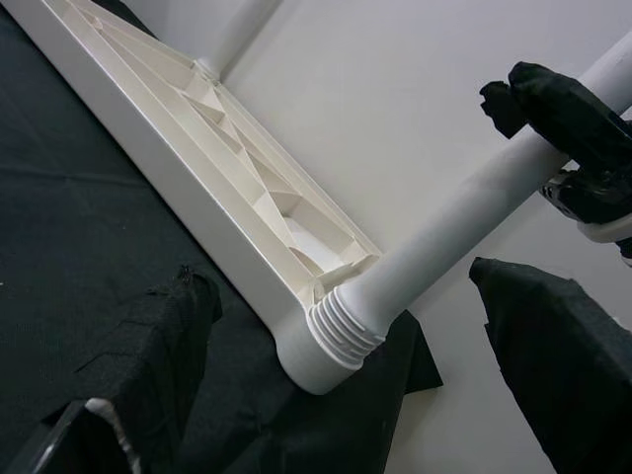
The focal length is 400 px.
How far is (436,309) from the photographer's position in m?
0.624

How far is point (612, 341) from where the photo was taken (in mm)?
65

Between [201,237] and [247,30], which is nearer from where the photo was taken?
[201,237]

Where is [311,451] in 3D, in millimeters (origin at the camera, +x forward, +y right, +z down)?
(224, -5, 121)

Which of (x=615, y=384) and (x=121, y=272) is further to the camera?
(x=121, y=272)

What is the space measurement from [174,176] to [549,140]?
26.1cm

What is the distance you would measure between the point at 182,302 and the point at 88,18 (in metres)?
0.467

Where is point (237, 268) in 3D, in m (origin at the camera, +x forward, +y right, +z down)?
(0.299, -0.062, 0.023)

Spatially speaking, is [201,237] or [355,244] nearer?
[201,237]

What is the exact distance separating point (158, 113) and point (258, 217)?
0.435 feet

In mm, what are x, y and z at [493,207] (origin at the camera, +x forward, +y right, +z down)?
(243, 106, -18)

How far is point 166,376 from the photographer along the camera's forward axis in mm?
72

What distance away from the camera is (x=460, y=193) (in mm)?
251

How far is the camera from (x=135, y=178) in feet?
1.008

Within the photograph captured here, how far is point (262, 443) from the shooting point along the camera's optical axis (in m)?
0.204

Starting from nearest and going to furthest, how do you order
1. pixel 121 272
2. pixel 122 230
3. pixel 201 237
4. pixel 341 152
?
pixel 121 272, pixel 122 230, pixel 201 237, pixel 341 152

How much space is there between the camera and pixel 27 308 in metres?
0.161

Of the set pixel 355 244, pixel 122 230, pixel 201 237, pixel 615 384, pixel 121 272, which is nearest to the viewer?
pixel 615 384

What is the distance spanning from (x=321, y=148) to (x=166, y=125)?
13.49 inches

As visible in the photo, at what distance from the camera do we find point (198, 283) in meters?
0.094

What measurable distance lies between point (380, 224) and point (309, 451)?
44.6 cm

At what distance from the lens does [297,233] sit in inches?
19.78

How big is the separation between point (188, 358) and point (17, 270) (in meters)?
0.136
